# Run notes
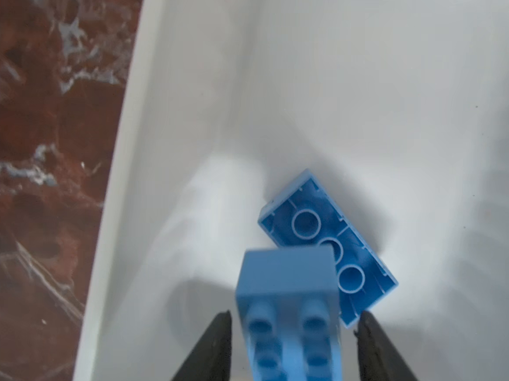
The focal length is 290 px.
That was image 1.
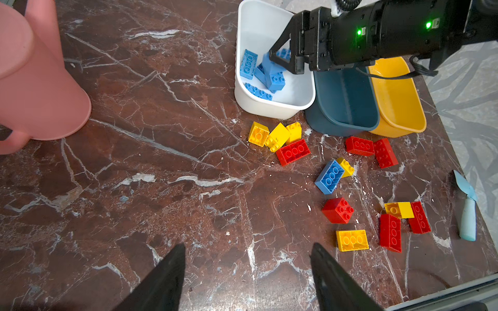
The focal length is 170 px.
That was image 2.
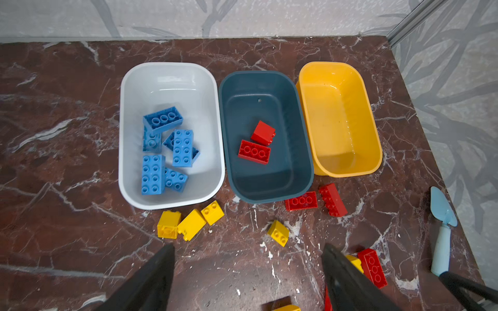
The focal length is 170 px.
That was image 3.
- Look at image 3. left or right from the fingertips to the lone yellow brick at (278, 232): right
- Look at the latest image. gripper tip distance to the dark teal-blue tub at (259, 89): 36.4 cm
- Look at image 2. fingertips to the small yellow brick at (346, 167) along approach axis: 25.3 cm
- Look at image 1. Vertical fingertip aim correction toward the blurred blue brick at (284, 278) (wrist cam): up
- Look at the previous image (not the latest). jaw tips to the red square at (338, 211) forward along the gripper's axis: 17.5 cm
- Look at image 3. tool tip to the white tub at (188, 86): 36.0 cm
